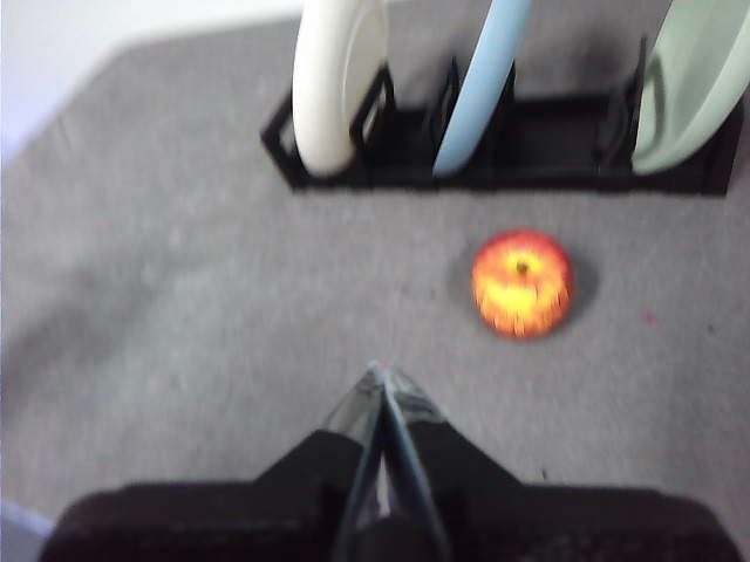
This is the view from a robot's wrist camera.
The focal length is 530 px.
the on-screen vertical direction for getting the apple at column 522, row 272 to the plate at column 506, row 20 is up
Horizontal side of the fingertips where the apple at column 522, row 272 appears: right
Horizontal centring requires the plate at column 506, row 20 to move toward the left.
